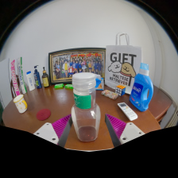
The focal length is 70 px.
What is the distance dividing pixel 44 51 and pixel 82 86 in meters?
0.820

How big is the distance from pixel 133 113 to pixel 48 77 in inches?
29.44

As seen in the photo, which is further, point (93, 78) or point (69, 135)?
point (69, 135)

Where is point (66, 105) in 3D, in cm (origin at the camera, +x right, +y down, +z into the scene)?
(-12.6, 9.5, 35.6)

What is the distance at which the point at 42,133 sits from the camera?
61mm

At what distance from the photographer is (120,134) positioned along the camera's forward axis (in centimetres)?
6.9

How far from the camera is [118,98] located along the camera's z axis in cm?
40.9

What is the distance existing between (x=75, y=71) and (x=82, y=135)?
0.584 metres

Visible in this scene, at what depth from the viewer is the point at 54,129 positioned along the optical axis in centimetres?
8.1

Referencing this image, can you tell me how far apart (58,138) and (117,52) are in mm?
545

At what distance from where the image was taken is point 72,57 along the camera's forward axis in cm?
61.1

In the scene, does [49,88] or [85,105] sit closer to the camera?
[85,105]

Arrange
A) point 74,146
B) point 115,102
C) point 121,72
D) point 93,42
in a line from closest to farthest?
point 74,146
point 115,102
point 121,72
point 93,42

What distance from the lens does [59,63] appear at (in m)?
0.614

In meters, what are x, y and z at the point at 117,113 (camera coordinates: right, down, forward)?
(0.132, 0.117, 0.298)

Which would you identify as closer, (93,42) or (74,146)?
(74,146)

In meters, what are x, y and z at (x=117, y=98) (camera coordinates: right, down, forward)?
(0.178, 0.061, 0.418)

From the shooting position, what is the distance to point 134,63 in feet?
1.132

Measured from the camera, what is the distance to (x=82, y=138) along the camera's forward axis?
15.8 centimetres

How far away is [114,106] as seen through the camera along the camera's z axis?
0.343 metres

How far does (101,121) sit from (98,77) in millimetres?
338

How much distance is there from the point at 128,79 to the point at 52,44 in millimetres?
817

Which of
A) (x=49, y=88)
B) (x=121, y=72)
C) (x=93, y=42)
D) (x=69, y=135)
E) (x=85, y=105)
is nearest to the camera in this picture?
(x=85, y=105)
